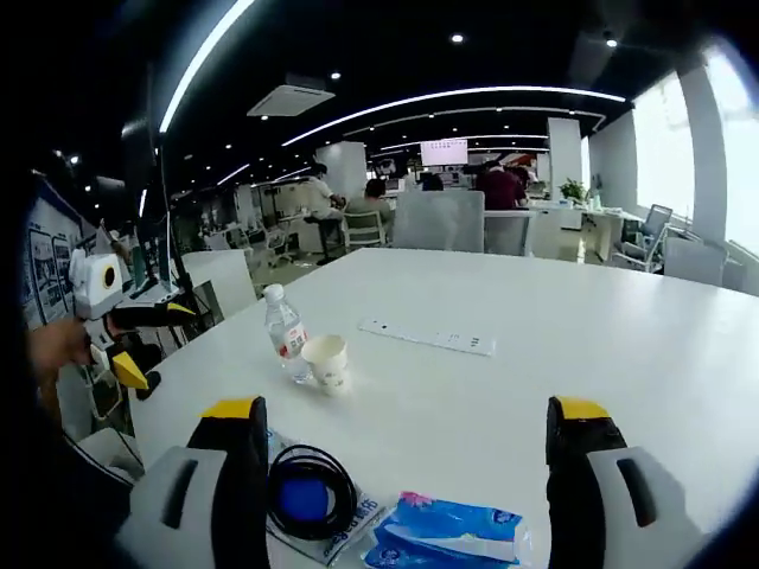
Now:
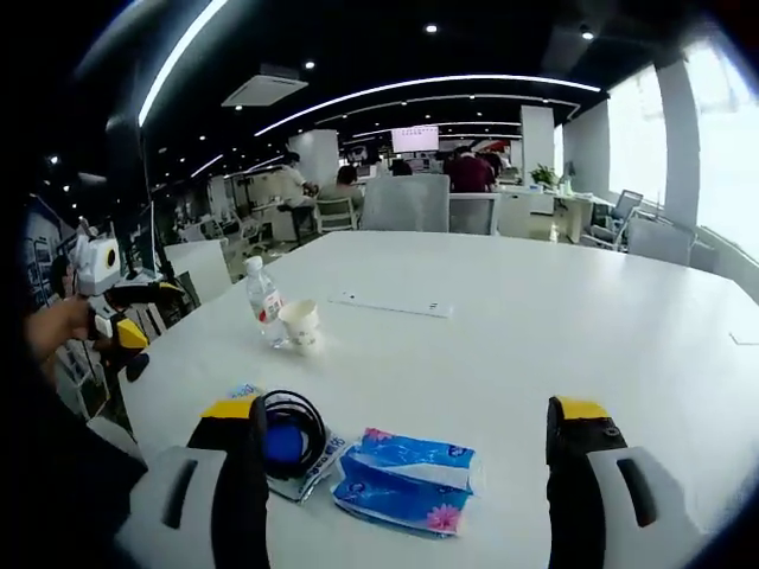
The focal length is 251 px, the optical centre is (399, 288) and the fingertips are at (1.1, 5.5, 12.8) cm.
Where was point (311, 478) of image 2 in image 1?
[339, 543]
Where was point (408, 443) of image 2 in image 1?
[449, 508]
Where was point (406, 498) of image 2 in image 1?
[444, 567]
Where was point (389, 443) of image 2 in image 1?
[428, 510]
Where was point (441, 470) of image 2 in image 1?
[487, 543]
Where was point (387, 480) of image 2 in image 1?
[425, 551]
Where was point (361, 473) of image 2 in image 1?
[396, 541]
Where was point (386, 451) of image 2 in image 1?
[425, 519]
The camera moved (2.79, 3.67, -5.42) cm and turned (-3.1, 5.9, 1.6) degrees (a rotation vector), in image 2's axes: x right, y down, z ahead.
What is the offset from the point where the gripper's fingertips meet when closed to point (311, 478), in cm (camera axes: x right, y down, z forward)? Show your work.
In image 1: (339, 543)
Lens distortion: too large to triangulate
Depth ≈ 20.9 cm
Right of the camera ≈ -10.0 cm
Down from the camera ≈ 21.5 cm
Offset = (right, down, depth) - fingertips = (-10.0, 21.5, 20.9) - (1.1, 5.5, 12.8) = (-11.1, 16.0, 8.1) cm
Is that point where the fingertips would close? no
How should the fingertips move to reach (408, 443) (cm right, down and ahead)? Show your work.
In image 1: (449, 508)
Lens distortion: too large to triangulate
Depth ≈ 24.5 cm
Right of the camera ≈ 1.0 cm
Down from the camera ≈ 17.7 cm
Offset = (right, down, depth) - fingertips = (1.0, 17.7, 24.5) - (1.1, 5.5, 12.8) = (-0.1, 12.2, 11.7) cm
Is that point where the fingertips would close? no
